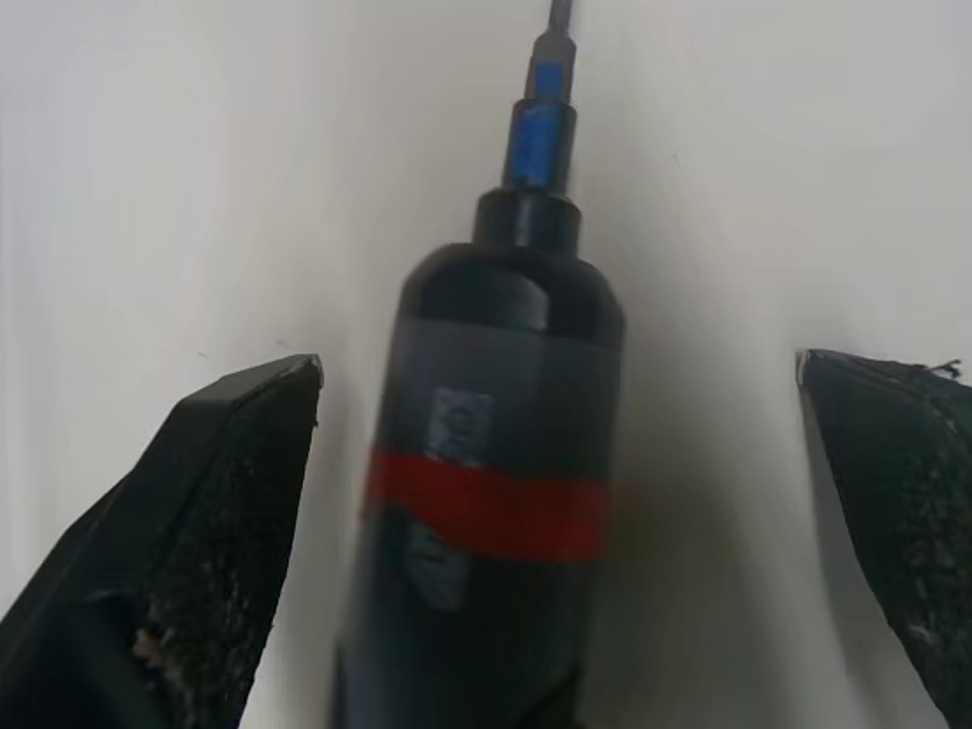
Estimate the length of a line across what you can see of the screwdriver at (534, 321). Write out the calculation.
True span ~ 3.0 cm
Endpoints: (401, 299), (622, 336)
Span in the image = sqrt((622 - 401)**2 + (336 - 299)**2) = 224 px
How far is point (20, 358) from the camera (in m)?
0.162
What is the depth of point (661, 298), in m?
0.114
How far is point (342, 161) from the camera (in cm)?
13.6
